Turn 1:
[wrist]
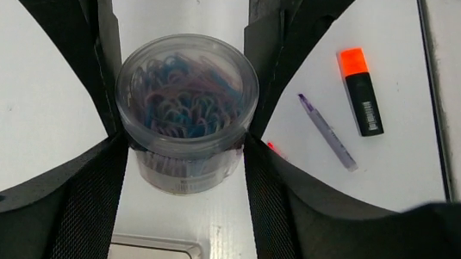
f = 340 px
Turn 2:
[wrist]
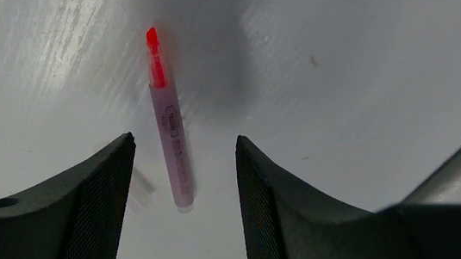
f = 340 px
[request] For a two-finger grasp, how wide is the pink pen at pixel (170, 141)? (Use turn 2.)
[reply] 12 millimetres
